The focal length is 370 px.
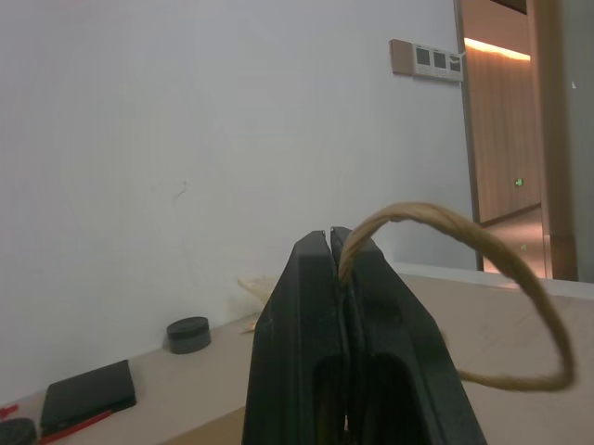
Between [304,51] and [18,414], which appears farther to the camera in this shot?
[304,51]

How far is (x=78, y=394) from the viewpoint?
46.7 cm

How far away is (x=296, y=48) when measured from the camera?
786mm

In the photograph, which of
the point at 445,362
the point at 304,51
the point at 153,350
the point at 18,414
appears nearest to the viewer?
the point at 445,362

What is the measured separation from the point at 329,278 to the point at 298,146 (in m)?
0.74

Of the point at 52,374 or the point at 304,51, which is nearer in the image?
the point at 52,374

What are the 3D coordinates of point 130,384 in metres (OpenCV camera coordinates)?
(-0.219, 0.212, 0.478)

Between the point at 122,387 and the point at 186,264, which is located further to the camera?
the point at 186,264

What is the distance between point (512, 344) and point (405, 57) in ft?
2.56

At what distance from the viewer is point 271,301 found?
69 mm

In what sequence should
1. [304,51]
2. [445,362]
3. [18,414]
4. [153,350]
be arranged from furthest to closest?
1. [304,51]
2. [153,350]
3. [18,414]
4. [445,362]

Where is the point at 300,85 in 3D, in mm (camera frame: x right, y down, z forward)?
(7, -298, 791)

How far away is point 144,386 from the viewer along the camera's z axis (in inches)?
19.42

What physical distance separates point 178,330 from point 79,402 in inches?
6.49

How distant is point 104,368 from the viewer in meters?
0.53

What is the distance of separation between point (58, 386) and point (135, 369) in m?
0.10

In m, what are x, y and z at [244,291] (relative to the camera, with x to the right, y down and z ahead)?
(-0.101, 0.131, 0.707)

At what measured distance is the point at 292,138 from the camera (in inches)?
30.81

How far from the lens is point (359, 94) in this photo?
88.0cm

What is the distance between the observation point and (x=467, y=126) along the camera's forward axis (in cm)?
117.3

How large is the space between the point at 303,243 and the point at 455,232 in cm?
3.1

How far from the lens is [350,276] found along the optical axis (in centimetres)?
6.9

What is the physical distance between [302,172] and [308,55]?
10.24 inches
